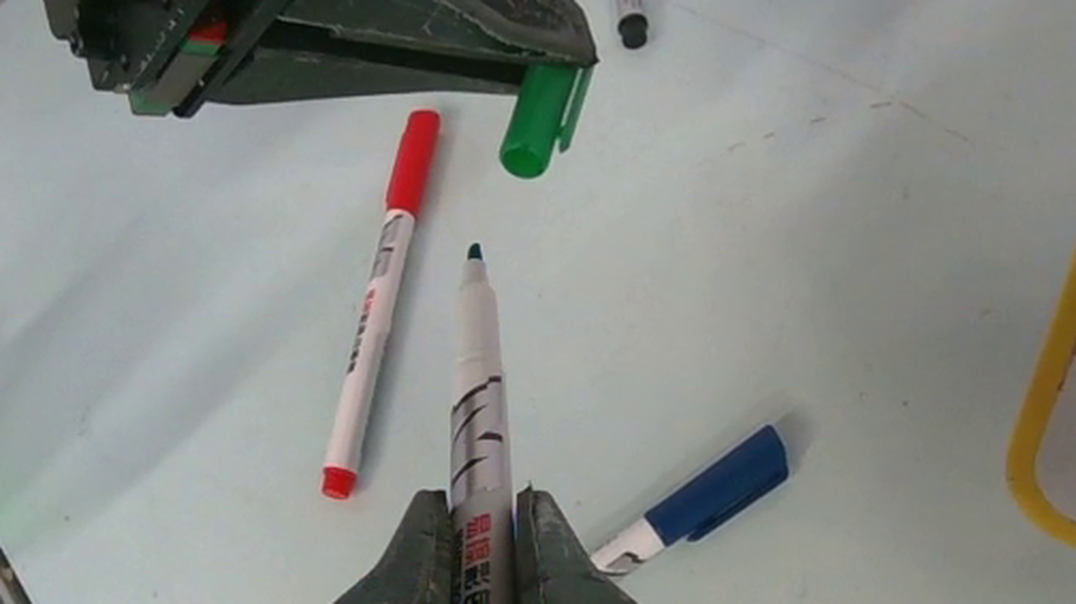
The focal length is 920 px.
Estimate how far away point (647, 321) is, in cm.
27.8
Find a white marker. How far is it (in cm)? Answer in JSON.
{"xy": [421, 126], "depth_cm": 32.2}
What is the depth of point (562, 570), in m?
0.106
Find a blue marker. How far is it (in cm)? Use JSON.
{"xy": [748, 472], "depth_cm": 24.1}
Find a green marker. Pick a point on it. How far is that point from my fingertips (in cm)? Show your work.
Where the fingertips would meet: at (491, 513), depth ≈ 14.9 cm
Green marker: at (551, 94), depth ≈ 19.9 cm
Ahead = object depth − fingertip depth = 19.9 − 14.9 = 5.0 cm
Right of the fingertips ≈ 1.3 cm
Down from the fingertips ≈ -8.5 cm
Distance = √(ahead² + right² + down²) = √(5.0² + 1.3² + (-8.5)²) = 9.9 cm
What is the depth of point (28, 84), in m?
0.411
